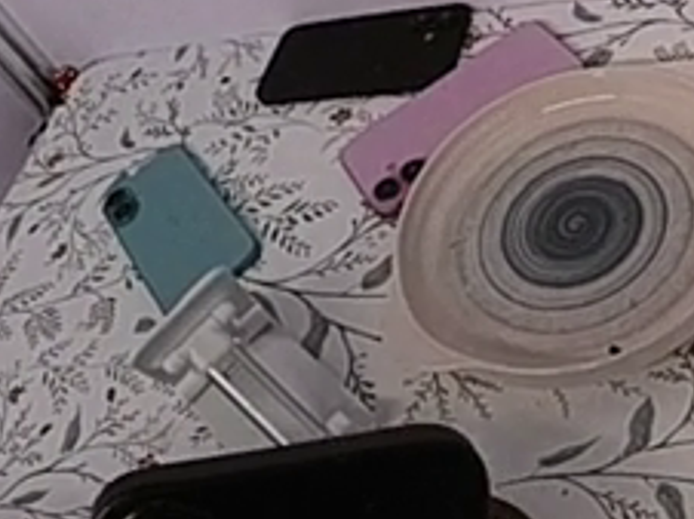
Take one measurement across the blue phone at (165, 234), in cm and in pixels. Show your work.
True size: about 7.2 cm
Edges: (130, 258), (222, 197)
Size in the image = sqrt((222 - 130)^2 + (258 - 197)^2) = 110 px
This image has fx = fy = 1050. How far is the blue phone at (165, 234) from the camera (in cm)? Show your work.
Distance = focal length * true size / size in the image = 1050 * 7.2 / 110 = 68.7 cm
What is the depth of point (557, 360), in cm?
46.4
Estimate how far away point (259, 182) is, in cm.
65.8
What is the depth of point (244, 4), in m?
0.74
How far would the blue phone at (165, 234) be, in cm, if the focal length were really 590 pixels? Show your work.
Distance = focal length * true size / size in the image = 590 * 7.2 / 110 = 38.6 cm
